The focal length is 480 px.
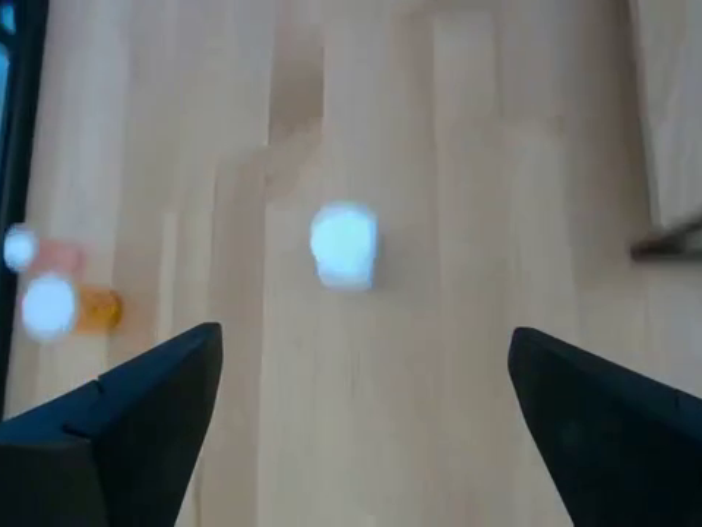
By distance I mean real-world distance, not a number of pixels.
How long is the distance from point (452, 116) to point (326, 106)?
0.105m

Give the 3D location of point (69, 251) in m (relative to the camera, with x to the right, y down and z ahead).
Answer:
(-0.249, -0.011, 0.403)

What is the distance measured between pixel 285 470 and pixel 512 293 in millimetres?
217

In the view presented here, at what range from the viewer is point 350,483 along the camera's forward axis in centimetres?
35.0

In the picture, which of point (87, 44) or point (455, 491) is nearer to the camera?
point (455, 491)

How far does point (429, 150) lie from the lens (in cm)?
38.4

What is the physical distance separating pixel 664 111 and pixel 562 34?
11.1cm

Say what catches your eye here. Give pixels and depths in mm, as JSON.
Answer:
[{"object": "bottle", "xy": [342, 245], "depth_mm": 297}]

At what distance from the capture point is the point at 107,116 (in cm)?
43.5

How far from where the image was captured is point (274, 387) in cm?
37.0

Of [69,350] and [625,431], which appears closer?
[625,431]

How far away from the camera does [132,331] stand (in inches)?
15.59

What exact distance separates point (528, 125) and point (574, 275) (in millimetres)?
121

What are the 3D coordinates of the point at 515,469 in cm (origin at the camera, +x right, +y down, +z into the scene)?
(11.5, 14.4, 33.6)

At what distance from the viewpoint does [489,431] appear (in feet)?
1.123

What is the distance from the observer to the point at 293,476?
14.05 inches

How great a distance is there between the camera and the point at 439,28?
400 mm

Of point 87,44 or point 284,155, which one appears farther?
point 87,44
